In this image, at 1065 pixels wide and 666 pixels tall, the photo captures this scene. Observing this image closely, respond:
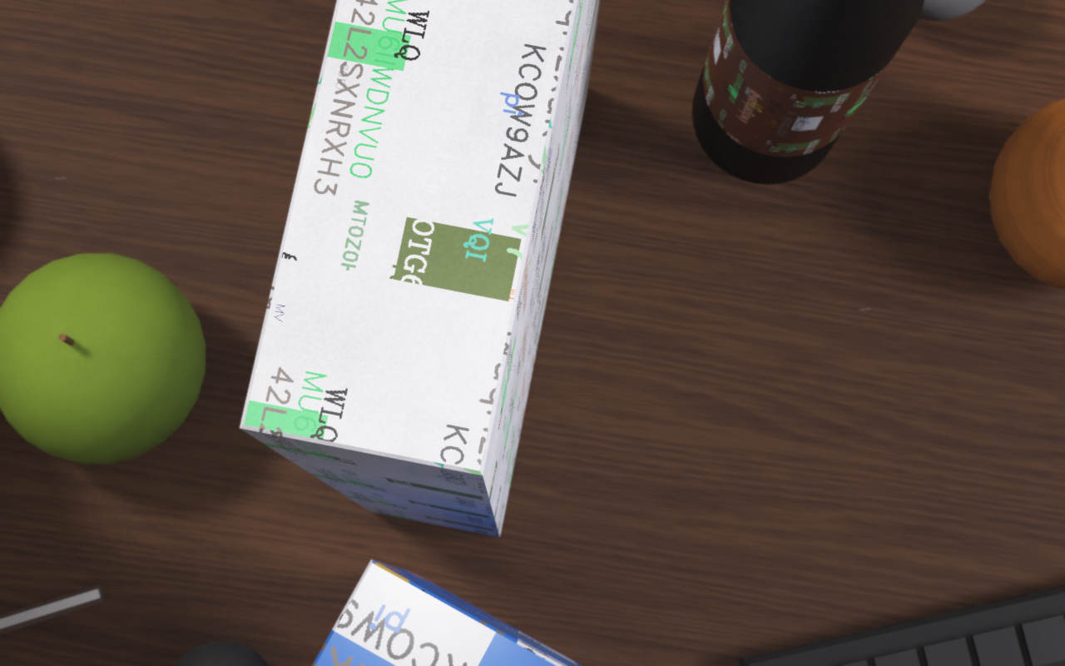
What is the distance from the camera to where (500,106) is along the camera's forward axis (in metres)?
0.334

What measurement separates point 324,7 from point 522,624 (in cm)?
26.1

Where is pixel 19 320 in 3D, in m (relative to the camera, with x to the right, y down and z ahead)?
(-0.180, -0.005, 0.552)

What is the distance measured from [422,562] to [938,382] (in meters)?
0.214

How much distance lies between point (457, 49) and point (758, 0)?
0.600 ft

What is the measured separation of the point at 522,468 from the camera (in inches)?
24.09

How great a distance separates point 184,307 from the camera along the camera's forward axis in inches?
22.63

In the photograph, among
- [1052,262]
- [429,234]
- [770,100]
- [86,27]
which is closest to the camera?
[429,234]

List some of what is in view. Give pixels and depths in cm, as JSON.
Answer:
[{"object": "box", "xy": [423, 251], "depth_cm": 32.9}]

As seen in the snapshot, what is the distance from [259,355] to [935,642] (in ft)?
1.158

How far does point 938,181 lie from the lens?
63.3 cm

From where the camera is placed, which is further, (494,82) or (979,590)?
(979,590)

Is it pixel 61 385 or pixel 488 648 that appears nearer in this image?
pixel 488 648

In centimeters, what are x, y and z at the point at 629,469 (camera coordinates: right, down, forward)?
(3.8, 5.3, 61.2)

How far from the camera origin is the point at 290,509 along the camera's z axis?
23.95 inches

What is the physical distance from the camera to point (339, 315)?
12.85 inches

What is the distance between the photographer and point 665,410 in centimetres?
61.6

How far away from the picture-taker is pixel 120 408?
1.808ft
